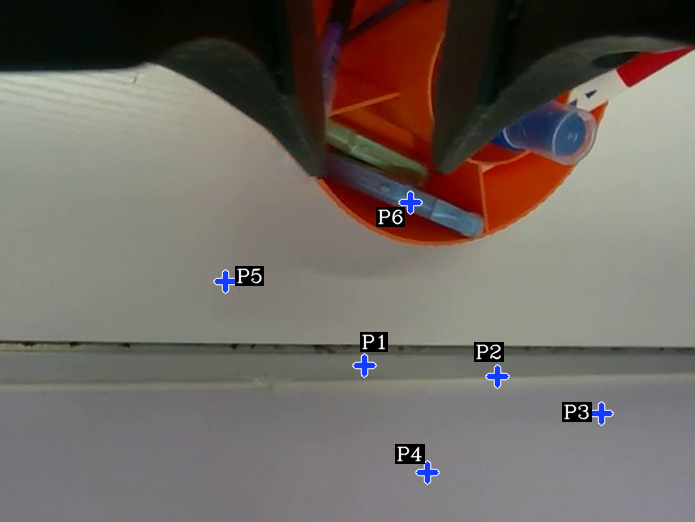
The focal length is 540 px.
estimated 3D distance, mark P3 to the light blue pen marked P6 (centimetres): 29.7
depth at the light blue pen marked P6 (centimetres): 22.1
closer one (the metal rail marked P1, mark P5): mark P5
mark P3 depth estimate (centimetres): 41.7
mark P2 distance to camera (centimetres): 42.7
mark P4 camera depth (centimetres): 31.4
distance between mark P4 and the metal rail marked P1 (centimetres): 8.7
